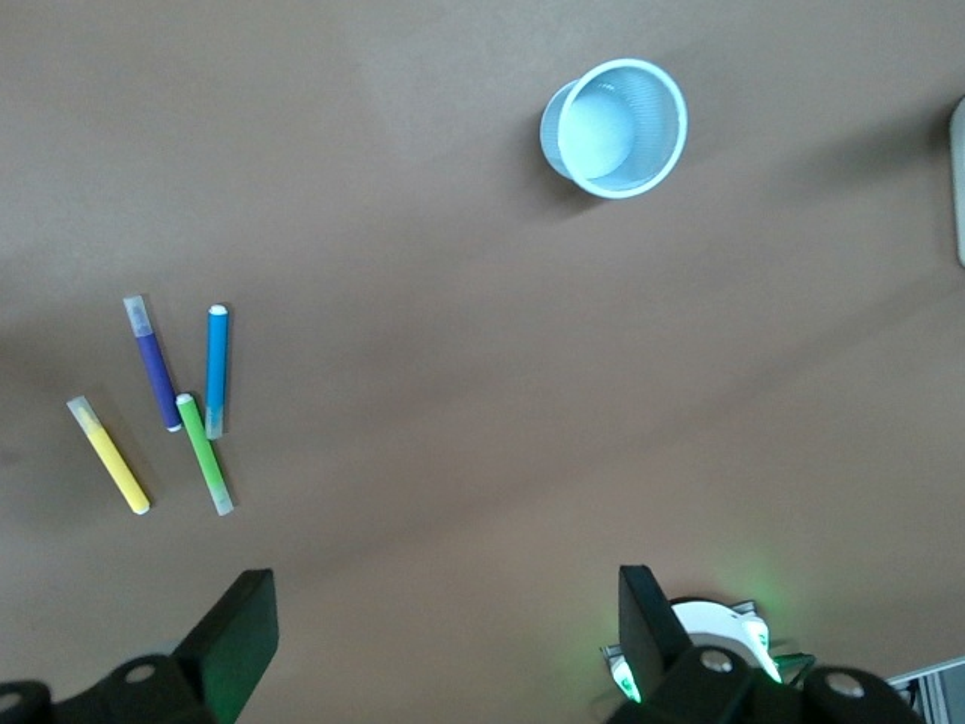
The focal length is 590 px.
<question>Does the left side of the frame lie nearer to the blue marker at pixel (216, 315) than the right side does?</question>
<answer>yes</answer>
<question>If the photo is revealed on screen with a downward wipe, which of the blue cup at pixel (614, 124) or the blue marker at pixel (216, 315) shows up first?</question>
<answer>the blue cup</answer>
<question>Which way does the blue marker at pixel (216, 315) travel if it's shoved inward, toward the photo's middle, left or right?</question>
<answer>right</answer>
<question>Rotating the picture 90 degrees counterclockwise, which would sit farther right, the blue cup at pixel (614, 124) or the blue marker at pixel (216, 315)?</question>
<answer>the blue marker</answer>
